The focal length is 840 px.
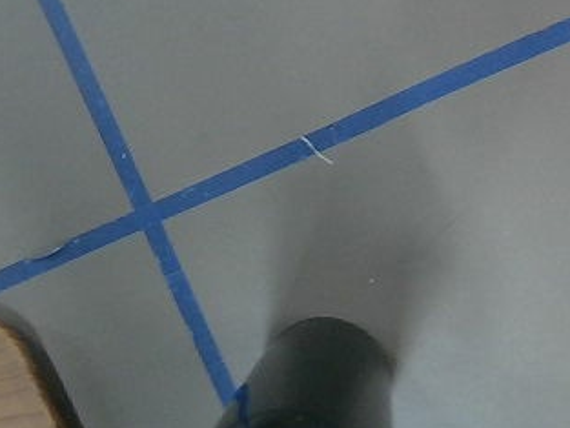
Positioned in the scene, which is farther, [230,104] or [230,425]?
[230,104]

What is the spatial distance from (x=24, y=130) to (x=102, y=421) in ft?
0.493

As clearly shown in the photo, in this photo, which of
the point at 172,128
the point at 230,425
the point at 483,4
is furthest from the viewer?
the point at 172,128

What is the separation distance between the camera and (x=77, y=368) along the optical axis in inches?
16.97

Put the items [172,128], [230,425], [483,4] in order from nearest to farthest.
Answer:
[230,425]
[483,4]
[172,128]

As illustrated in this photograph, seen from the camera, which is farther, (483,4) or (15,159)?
(15,159)

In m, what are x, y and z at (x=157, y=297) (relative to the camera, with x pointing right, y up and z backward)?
(-0.063, -0.042, -0.422)

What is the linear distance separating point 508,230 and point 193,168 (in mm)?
154

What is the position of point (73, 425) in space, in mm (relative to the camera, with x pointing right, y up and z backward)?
(-108, -108, -435)

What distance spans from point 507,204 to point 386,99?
0.076m

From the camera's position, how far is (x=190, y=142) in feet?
1.347

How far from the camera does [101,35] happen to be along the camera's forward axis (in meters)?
0.410

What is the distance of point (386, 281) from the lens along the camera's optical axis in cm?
40.6

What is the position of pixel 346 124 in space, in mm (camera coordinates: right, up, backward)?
(29, 42, -400)

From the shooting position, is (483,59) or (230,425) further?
(483,59)

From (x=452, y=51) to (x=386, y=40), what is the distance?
3.1cm

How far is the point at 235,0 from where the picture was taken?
400mm

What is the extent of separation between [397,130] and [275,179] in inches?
2.47

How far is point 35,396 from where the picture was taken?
0.434m

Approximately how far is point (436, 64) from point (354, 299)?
11.8 cm

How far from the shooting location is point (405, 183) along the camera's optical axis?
399mm

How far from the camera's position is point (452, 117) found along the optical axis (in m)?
0.393

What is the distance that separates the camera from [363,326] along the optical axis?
1.344ft
